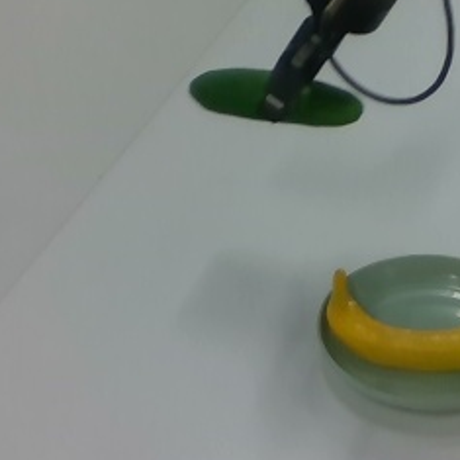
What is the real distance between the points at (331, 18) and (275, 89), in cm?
8.3
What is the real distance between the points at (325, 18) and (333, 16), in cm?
0.7
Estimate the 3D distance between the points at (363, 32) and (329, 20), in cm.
3.1
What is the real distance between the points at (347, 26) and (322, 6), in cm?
2.6
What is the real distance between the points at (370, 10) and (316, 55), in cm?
6.5
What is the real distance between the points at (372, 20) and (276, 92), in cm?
10.3
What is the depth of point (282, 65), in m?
0.968
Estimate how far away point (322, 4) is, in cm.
95.4
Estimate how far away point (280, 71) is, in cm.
97.5
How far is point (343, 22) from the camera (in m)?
0.956
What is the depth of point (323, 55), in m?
0.999
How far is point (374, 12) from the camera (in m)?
0.952
